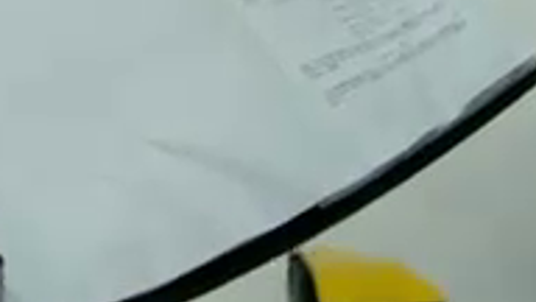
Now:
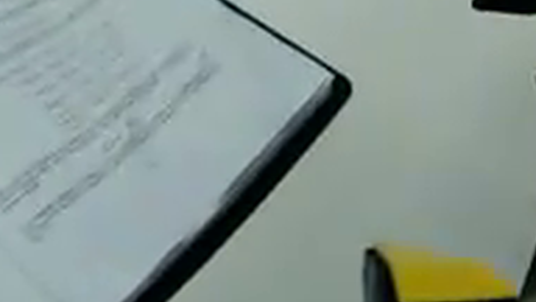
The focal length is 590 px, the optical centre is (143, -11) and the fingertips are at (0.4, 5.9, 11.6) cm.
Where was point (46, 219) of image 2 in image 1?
[340, 92]
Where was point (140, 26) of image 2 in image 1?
out of view
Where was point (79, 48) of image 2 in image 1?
out of view
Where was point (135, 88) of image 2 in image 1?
[406, 22]
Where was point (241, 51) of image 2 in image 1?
[481, 16]
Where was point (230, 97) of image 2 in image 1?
[471, 44]
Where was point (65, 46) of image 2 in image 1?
out of view
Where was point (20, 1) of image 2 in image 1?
out of view
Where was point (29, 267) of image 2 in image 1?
[325, 120]
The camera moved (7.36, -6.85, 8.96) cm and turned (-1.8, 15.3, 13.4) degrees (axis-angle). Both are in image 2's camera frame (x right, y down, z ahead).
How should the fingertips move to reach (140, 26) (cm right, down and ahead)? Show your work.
Match in image 1: out of view, so can't triangulate
Depth ≈ 32.7 cm
Right of the camera = (x − centre x) × depth ÷ focal length = (140 − 143) × 32.7 ÷ 590 = -0.2 cm
Down from the camera = (y − centre y) × depth ÷ focal length = (26 − (-11)) × 32.7 ÷ 590 = 2.1 cm
From the fingertips = (right, down, depth) − fingertips = (-0.2, 2.1, 32.7) − (0.4, 5.9, 11.6) = (-0.6, -3.8, 21.1) cm
If I closed now, would that point be between the fingertips? no
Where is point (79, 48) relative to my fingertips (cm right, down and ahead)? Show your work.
Match in image 1: out of view, so can't triangulate
Depth ≈ 31.1 cm
Right of the camera = (x − centre x) × depth ÷ focal length = (79 − 143) × 31.1 ÷ 590 = -3.4 cm
Down from the camera = (y − centre y) × depth ÷ focal length = (48 − (-11)) × 31.1 ÷ 590 = 3.1 cm
From the fingertips = (right, down, depth) − fingertips = (-3.4, 3.1, 31.1) − (0.4, 5.9, 11.6) = (-3.8, -2.8, 19.5) cm
If I closed now, would that point be between the fingertips? no
